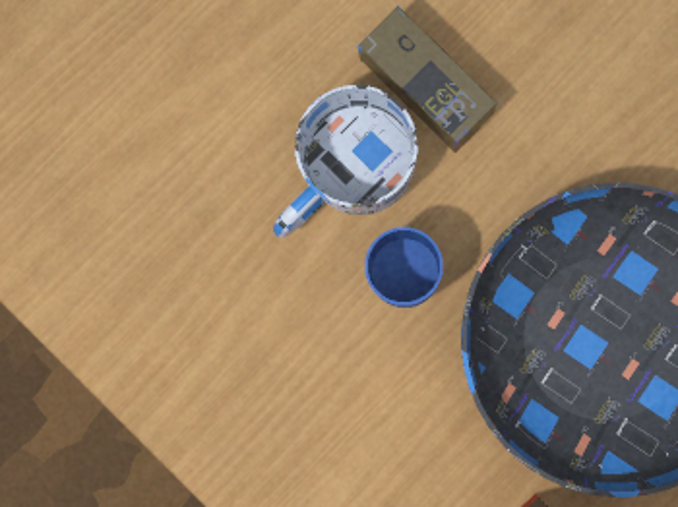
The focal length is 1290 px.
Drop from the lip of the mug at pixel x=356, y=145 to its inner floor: 0.06 metres
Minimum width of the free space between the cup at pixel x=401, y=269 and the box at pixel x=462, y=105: 0.06 metres
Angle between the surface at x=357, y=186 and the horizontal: 0°
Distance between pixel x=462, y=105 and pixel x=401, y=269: 0.11 metres
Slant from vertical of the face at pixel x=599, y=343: 90°
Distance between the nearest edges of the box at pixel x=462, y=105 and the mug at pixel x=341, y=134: 0.01 metres
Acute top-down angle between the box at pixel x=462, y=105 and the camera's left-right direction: 45°
